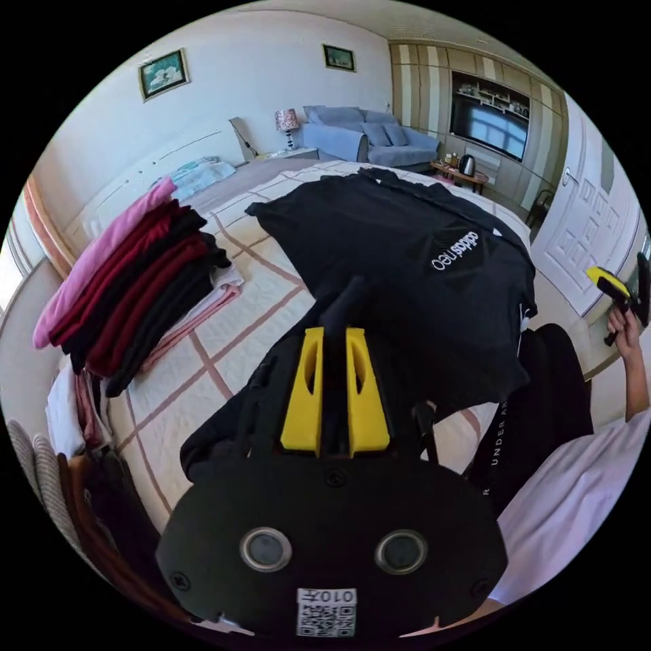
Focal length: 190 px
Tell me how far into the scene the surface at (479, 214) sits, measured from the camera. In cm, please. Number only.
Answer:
39.7
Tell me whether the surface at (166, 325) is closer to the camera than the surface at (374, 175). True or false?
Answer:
True
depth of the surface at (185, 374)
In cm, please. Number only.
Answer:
24.4
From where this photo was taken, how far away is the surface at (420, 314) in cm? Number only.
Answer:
26.0
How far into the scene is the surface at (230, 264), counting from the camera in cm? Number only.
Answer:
30.8
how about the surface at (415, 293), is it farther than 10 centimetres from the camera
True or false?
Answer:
True
